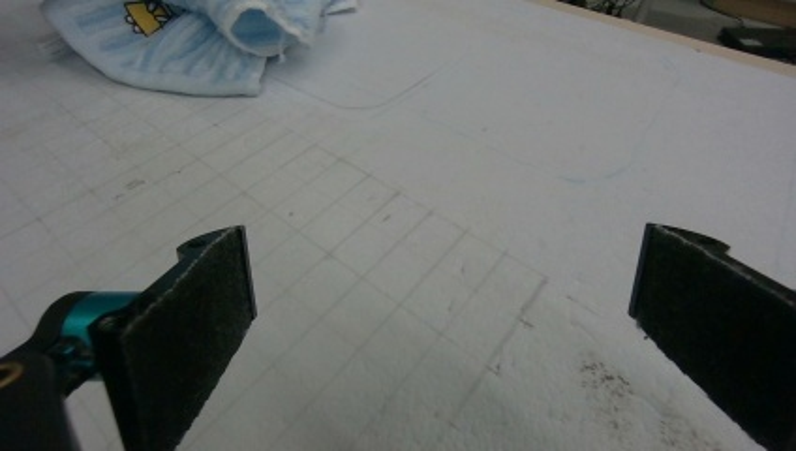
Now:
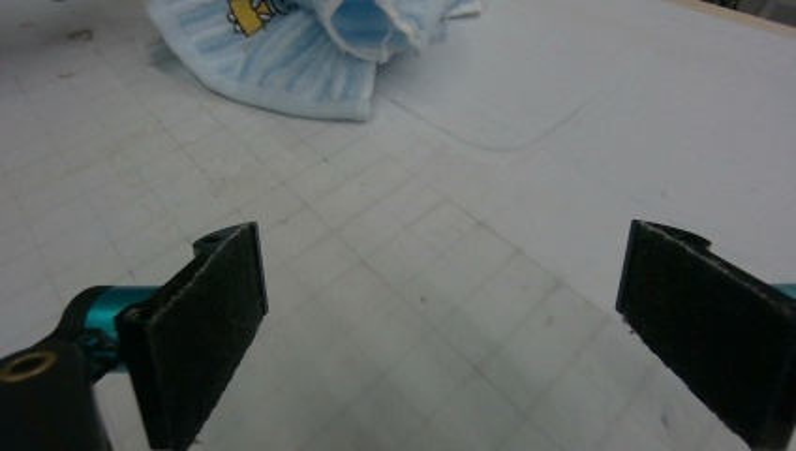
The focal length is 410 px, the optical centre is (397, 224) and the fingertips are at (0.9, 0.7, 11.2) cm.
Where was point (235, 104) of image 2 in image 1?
[135, 89]
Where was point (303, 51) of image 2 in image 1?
[199, 45]
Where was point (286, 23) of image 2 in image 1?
[180, 21]
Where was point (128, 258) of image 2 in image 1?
[35, 209]
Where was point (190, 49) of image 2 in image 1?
[90, 47]
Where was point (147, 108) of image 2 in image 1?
[49, 95]
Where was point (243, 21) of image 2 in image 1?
[141, 23]
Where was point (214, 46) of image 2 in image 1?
[115, 44]
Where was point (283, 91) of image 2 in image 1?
[182, 76]
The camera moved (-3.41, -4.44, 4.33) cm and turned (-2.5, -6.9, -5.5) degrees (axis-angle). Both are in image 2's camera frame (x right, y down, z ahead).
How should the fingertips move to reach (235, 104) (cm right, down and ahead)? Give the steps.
Match in image 1: (135, 89)
Lens distortion: small
Corrected for the turn = (135, 89) rotated by (2.5, 6.9, 5.5) degrees = (210, 57)
Parallax in y = 57 - 104 = -47 px
Pixels from centre = 57 - 224 = -167 px
Depth = (focal length * move down - pixels from centre * move ahead) / parallax = (410 * (-4.44) - (-167) * 4.33) / (-47) = (-1820.4 - (-723.11)) / (-47) = -1097.29 / (-47) = 23.3 cm
Right of the camera = (x - centre x) * depth / focal length = (235 - 397) * 23.3 / 410 = -9.2 cm
Down from the camera = (y - centre y) * depth / focal length = (104 - 224) * 23.3 / 410 = -6.8 cm
From the fingertips = (right, down, depth) - fingertips = (-9.2, -6.8, 23.3) - (0.9, 0.7, 11.2) = (-10.1, -7.5, 12.1) cm
Between the fingers? no
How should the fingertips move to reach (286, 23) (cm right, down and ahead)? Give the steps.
Match in image 1: (180, 21)
Lens distortion: small
Corrected for the turn = (180, 21) rotated by (2.5, 6.9, 5.5) degrees = (256, -8)
Parallax in y = -8 - 23 = -31 px
Pixels from centre = -8 - 224 = -232 px
Depth = (focal length * move down - pixels from centre * move ahead) / parallax = (410 * (-4.44) - (-232) * 4.33) / (-31) = (-1820.4 - (-1004.56)) / (-31) = -815.84 / (-31) = 26.3 cm
Right of the camera = (x - centre x) * depth / focal length = (286 - 397) * 26.3 / 410 = -7.1 cm
Down from the camera = (y - centre y) * depth / focal length = (23 - 224) * 26.3 / 410 = -12.9 cm
From the fingertips = (right, down, depth) - fingertips = (-7.1, -12.9, 26.3) - (0.9, 0.7, 11.2) = (-8.0, -13.6, 15.1) cm
Between the fingers? no
